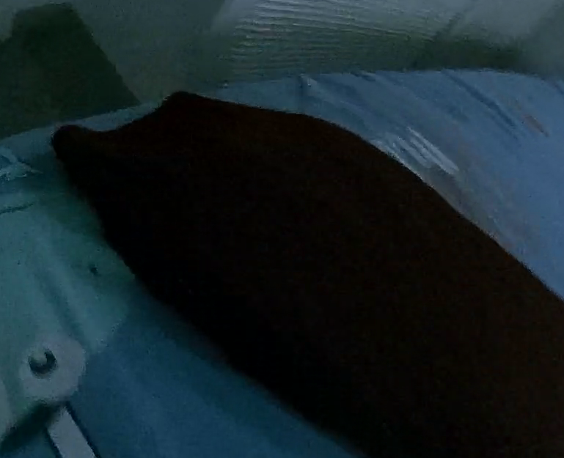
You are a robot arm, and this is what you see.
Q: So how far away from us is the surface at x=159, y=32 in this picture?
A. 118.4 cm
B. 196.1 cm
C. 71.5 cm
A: C
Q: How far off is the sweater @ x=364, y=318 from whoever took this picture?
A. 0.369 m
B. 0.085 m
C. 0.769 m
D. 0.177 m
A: D
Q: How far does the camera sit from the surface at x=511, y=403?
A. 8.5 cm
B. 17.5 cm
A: B
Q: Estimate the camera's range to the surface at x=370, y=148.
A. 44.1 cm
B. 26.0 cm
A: B
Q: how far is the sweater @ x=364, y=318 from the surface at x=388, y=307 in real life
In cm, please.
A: 1.5 cm
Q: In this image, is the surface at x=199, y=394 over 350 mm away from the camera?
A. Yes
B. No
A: B
